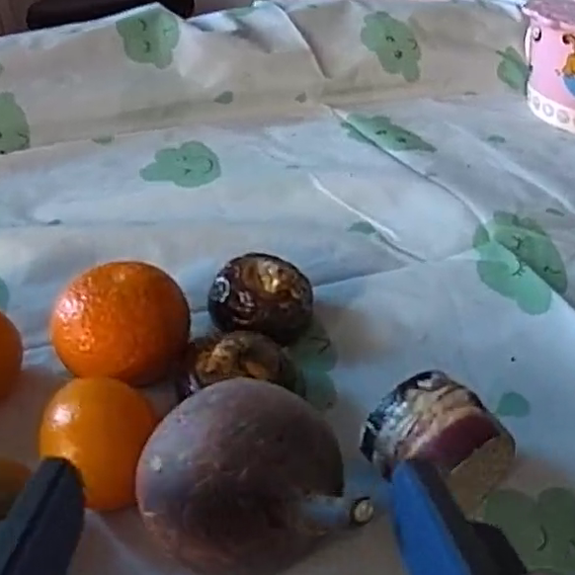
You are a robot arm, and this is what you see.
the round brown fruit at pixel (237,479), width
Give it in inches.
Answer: The round brown fruit at pixel (237,479): about 1.8 inches.
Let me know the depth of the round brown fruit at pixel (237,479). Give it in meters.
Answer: 0.122 meters from the camera.
